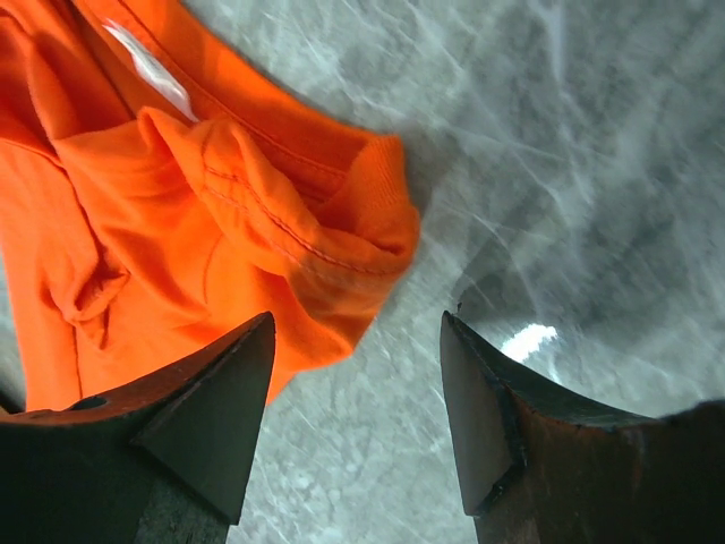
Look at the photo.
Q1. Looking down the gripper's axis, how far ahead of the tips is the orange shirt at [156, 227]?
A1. 0.042m.

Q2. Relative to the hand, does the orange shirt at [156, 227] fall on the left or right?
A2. Left.

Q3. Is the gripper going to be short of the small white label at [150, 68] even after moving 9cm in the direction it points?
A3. No.

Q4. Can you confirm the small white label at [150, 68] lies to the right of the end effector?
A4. No.

